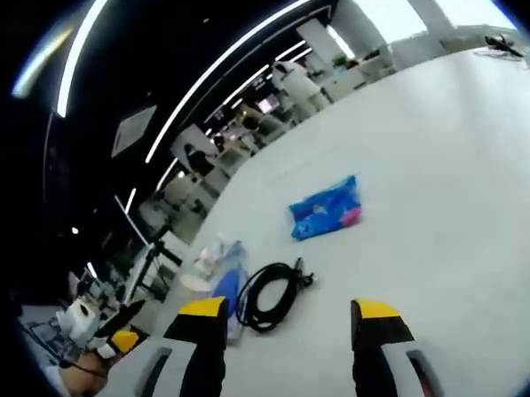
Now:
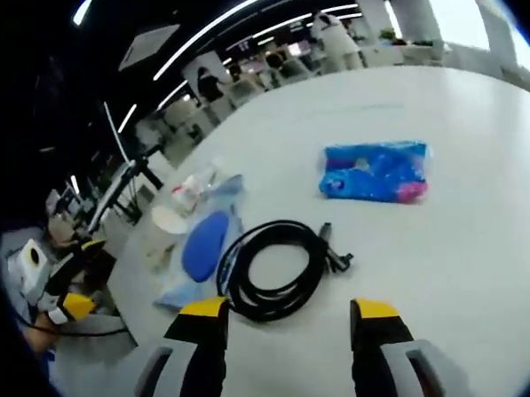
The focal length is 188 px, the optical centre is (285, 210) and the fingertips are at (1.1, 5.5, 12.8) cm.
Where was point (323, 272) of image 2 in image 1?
[297, 288]
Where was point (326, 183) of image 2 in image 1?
[296, 230]
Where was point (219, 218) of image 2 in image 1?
[232, 274]
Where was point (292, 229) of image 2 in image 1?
[278, 267]
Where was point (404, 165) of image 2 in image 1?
[344, 198]
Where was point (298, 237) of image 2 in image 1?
[282, 273]
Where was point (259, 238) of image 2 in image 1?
[260, 280]
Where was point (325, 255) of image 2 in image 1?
[297, 278]
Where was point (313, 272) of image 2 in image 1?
[291, 290]
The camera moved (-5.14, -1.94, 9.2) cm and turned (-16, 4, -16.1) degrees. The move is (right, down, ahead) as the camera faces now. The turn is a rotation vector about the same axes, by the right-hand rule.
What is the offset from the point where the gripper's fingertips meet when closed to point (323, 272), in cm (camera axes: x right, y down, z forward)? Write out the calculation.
Same point in image 1: (297, 288)
Lens distortion: small
Without the rotation = (297, 288) rotated by (16, -4, 16.1) degrees = (270, 231)
Parallax in x = 270 - 323 = -53 px
Pixels from centre = 270 - 285 = -15 px
Depth = (focal length * move right - pixels from centre * move ahead) / parallax = (188 * (-5.14) - (-15) * 9.2) / (-53) = (-966.32 - (-138)) / (-53) = -828.32 / (-53) = 15.6 cm
Right of the camera ≈ 3.3 cm
Down from the camera ≈ 5.4 cm
Offset = (right, down, depth) - fingertips = (3.3, 5.4, 15.6) - (1.1, 5.5, 12.8) = (2.2, -0.1, 2.8) cm
Between the fingers? no
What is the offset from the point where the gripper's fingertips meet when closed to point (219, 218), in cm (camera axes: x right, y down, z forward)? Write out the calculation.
Same point in image 1: (232, 274)
Lens distortion: too large to triangulate
Depth by eye ≈ 25.9 cm
Right of the camera ≈ -9.5 cm
Down from the camera ≈ 1.1 cm
Offset = (right, down, depth) - fingertips = (-9.5, 1.1, 25.9) - (1.1, 5.5, 12.8) = (-10.6, -4.4, 13.1) cm
Between the fingers? no
